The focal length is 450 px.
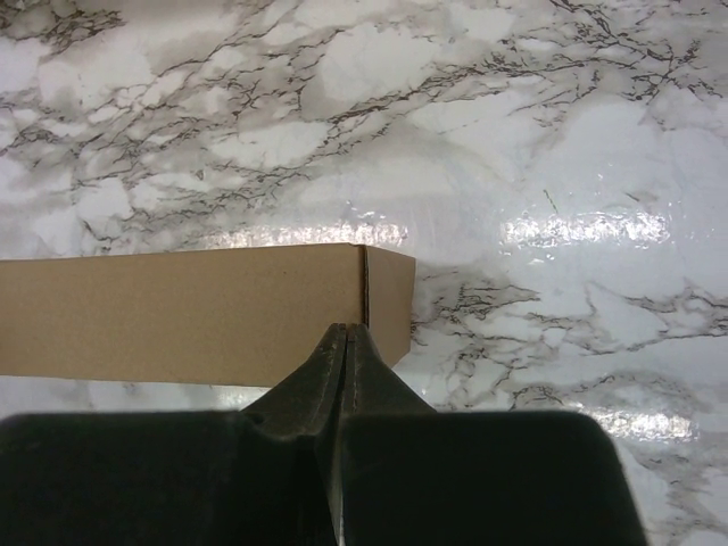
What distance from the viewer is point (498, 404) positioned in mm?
228

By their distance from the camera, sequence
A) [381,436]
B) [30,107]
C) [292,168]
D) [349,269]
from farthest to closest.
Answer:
[30,107] > [292,168] > [349,269] > [381,436]

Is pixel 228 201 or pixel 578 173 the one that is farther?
pixel 228 201

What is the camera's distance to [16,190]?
0.312 meters

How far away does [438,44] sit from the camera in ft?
0.777

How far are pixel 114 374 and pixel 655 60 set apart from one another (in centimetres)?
27.9

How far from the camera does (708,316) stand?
205 millimetres

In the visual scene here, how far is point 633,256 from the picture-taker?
0.698 ft

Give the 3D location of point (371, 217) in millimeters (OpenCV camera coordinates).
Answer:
(2, -32, 246)

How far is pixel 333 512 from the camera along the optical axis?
0.075 m

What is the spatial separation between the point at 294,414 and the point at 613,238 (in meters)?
0.196

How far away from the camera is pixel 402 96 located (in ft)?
0.793

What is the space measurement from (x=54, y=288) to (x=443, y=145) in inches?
7.61

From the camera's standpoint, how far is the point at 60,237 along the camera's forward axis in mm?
302

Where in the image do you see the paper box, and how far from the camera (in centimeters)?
[182, 313], 16.8 centimeters

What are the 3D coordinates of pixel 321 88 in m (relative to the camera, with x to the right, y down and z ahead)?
(-0.026, -0.107, 0.254)

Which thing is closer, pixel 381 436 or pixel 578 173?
pixel 381 436

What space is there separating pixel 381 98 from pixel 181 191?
5.33 inches
